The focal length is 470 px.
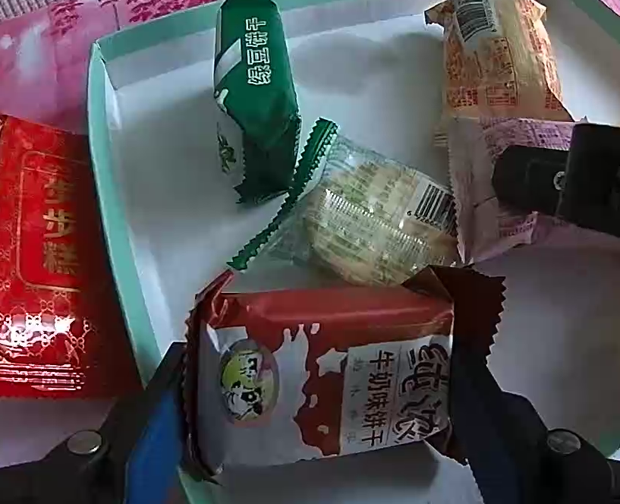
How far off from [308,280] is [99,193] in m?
0.072

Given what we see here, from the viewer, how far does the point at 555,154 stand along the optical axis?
4.56 inches

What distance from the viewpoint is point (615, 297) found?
0.156 metres

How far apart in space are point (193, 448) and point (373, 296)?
5.8 centimetres

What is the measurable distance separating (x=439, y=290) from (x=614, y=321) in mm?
95

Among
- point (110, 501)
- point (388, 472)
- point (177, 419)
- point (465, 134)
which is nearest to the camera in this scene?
point (110, 501)

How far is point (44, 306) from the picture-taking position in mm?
125

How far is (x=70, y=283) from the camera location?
135mm

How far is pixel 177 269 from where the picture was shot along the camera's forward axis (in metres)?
0.159

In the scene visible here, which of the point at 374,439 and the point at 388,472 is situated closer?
the point at 374,439

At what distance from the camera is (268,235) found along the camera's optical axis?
15.6 cm

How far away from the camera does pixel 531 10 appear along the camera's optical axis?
188mm

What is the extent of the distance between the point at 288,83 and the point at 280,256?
0.189ft

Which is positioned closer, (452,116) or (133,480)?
(133,480)

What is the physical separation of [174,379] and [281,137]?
0.083 metres

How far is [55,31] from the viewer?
230 mm

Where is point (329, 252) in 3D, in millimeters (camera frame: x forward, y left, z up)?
(139, -6, 0)

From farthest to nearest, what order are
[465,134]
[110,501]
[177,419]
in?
1. [465,134]
2. [177,419]
3. [110,501]

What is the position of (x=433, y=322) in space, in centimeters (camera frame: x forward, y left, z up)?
(10.6, -2.9, -1.7)

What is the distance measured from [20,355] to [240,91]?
108mm

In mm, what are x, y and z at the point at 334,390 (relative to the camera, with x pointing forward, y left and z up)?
(102, -5, -31)

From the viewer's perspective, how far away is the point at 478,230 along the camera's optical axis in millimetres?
145

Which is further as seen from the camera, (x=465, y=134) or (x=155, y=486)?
(x=465, y=134)
